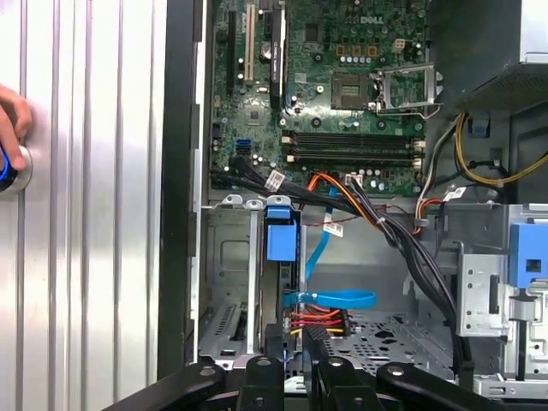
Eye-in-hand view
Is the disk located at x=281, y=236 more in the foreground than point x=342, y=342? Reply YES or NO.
YES

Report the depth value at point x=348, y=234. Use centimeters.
41.1 cm

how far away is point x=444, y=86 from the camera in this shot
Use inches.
14.1 in

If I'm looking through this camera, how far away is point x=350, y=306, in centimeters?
24.5 cm

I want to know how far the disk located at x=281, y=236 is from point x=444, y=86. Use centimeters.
25.6 cm

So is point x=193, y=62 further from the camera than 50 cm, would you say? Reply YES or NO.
NO

